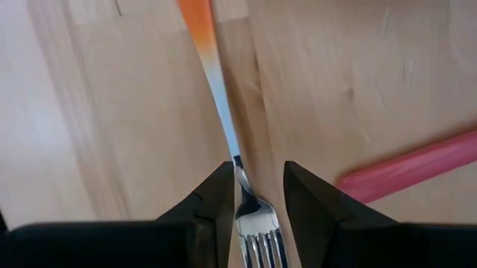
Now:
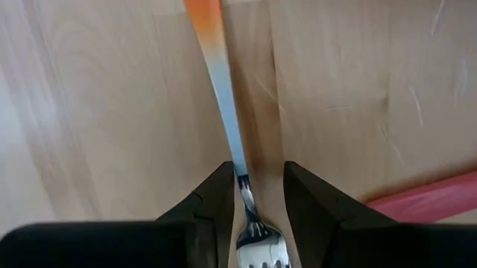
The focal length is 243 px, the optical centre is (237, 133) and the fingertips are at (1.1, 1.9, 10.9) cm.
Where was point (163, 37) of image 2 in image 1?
[170, 50]
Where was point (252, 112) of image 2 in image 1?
[242, 104]
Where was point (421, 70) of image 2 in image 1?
[377, 65]
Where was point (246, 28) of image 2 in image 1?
[233, 39]
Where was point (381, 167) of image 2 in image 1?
[354, 147]
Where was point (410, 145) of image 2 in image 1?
[376, 127]
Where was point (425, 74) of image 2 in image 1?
[381, 68]
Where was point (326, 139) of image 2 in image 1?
[304, 125]
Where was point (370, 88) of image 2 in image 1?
[336, 82]
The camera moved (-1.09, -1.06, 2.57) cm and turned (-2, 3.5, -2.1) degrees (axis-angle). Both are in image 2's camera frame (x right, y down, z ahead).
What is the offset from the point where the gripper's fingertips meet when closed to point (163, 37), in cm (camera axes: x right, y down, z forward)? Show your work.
Match in image 1: (170, 50)
Lens distortion: small
Without the rotation = (170, 50) rotated by (2, -3.5, 2.1) degrees = (156, 36)
Parallax in x = 156 - 163 = -7 px, too small to triangulate
Depth by eye ≈ 10.1 cm
Right of the camera = (x - centre x) * depth / focal length = (163 - 237) * 10.1 / 243 = -3.1 cm
Down from the camera = (y - centre y) * depth / focal length = (37 - 133) * 10.1 / 243 = -4.0 cm
Offset = (right, down, depth) - fingertips = (-3.1, -4.0, 10.1) - (1.1, 1.9, 10.9) = (-4.2, -5.9, -0.8) cm
If I closed now, would that point be between the fingertips? no
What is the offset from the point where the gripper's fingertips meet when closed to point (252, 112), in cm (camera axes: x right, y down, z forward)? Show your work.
Match in image 1: (242, 104)
Lens distortion: small
Without the rotation = (242, 104) rotated by (2, -3.5, 2.1) degrees = (228, 95)
Parallax in x = 228 - 252 = -24 px
Pixels from centre = 228 - 237 = -9 px
Depth = (focal length * move right - pixels from centre * move ahead) / parallax = (243 * (-1.09) - (-9) * 2.57) / (-24) = (-264.87 - (-23.13)) / (-24) = -241.74 / (-24) = 10.1 cm
Right of the camera = (x - centre x) * depth / focal length = (252 - 237) * 10.1 / 243 = 0.6 cm
Down from the camera = (y - centre y) * depth / focal length = (112 - 133) * 10.1 / 243 = -0.9 cm
Offset = (right, down, depth) - fingertips = (0.6, -0.9, 10.1) - (1.1, 1.9, 10.9) = (-0.5, -2.8, -0.8) cm
If I closed now, would that point be between the fingertips? no
